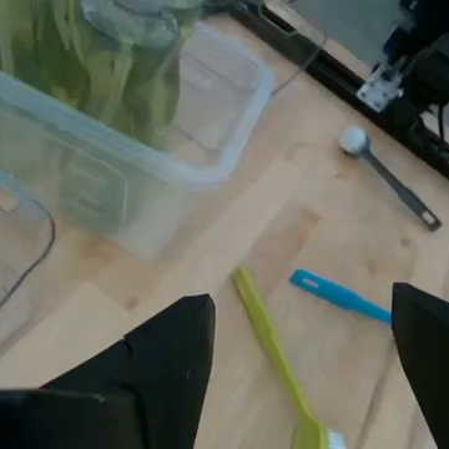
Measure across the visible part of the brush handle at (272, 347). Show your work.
True size ≈ 14.6 cm
Edges: (238, 270), (303, 416)
Size in the image = √((303 − 238)² + (416 − 270)²) = 160 px
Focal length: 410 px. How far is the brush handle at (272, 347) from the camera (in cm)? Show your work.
Depth = focal length × true size ÷ size in the image = 410 × 14.6 ÷ 160 = 37.4 cm
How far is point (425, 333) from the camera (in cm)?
8.6
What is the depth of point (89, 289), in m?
0.344
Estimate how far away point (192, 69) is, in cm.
41.3
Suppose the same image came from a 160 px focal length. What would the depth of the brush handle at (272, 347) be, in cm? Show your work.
Depth = focal length × true size ÷ size in the image = 160 × 14.6 ÷ 160 = 14.6 cm
